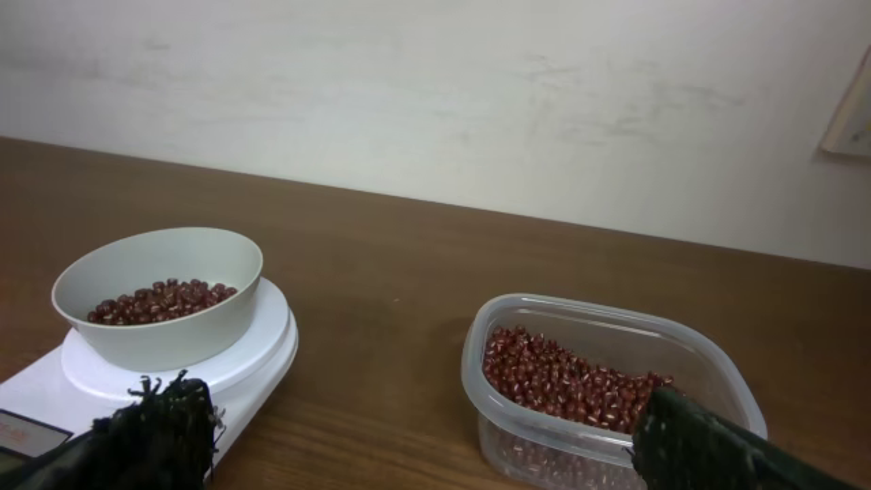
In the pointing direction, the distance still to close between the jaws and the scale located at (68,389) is fourteen centimetres.
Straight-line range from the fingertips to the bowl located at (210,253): thirty centimetres.
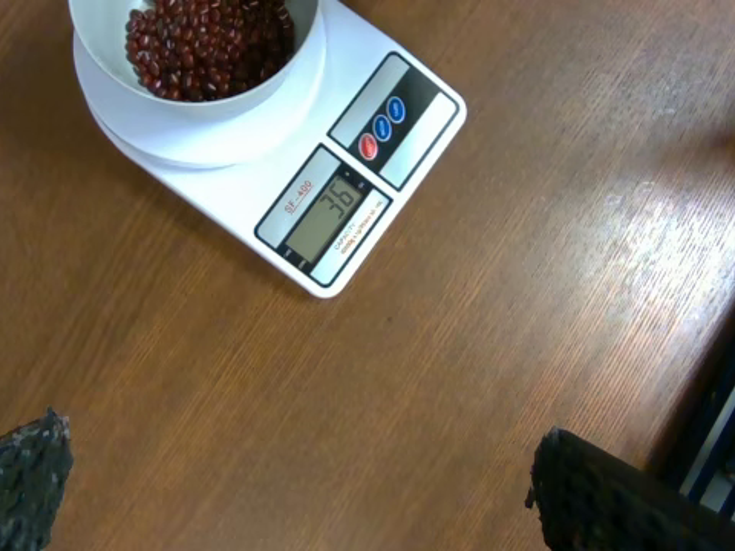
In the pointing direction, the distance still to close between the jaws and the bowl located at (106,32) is twenty-two centimetres.
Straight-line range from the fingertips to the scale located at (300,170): twenty-two centimetres.
